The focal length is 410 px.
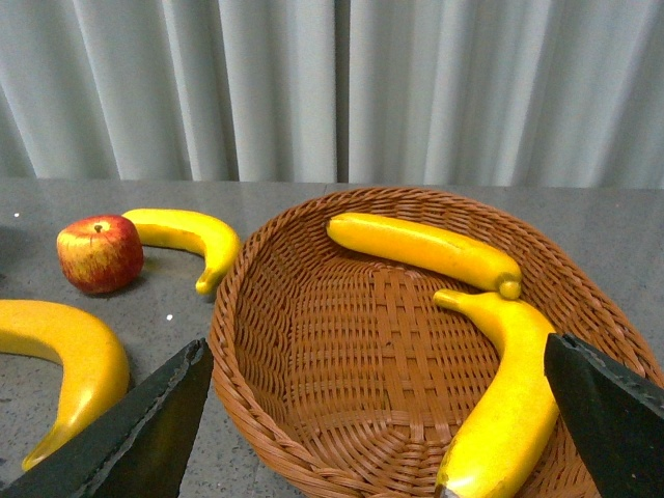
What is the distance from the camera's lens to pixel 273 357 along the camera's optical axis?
0.285m

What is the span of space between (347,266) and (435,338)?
0.121 m

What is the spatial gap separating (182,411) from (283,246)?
0.290 meters

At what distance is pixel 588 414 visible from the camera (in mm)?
86

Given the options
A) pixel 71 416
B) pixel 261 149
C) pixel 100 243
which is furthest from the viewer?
pixel 261 149

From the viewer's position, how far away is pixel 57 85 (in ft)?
2.038

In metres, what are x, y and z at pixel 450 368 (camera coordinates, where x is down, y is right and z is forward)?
(0.081, 0.083, 0.289)

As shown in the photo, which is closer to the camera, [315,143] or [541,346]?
[541,346]

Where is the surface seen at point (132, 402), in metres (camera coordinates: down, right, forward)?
(0.028, -0.037, 0.077)

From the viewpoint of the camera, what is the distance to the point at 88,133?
26.19 inches

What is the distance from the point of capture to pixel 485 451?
7.71 inches

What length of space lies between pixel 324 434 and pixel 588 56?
601 mm

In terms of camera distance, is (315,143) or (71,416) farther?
(315,143)

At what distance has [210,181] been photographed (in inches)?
25.81

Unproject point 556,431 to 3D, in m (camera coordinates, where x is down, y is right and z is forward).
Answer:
(0.103, 0.131, 0.239)

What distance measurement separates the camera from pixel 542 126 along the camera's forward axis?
60.9cm

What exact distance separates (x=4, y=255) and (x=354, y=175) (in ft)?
1.496

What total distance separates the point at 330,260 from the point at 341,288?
0.042 meters

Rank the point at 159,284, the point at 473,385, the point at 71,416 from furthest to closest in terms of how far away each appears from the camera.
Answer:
1. the point at 159,284
2. the point at 473,385
3. the point at 71,416

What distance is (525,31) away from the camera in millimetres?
536

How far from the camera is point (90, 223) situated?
0.378m

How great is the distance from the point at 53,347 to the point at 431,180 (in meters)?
0.532

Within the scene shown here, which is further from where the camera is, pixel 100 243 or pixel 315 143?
pixel 315 143
